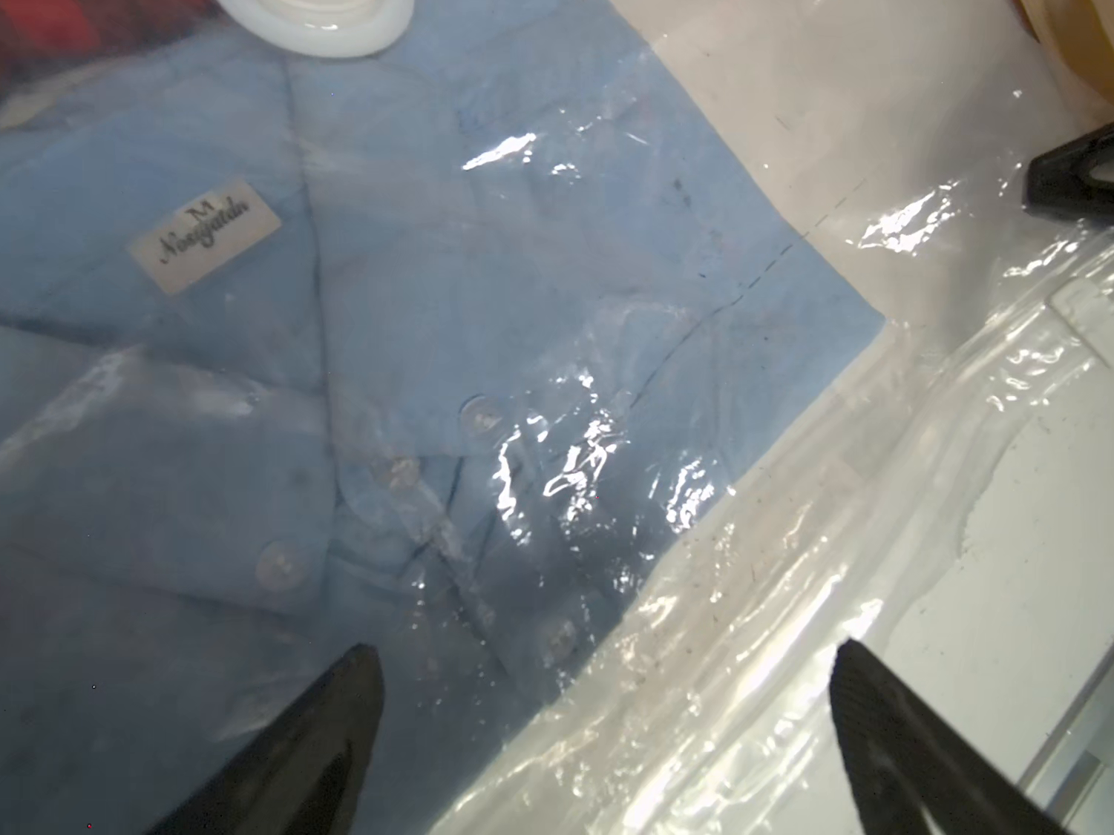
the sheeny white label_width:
1.7 cm
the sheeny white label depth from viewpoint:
12.6 cm
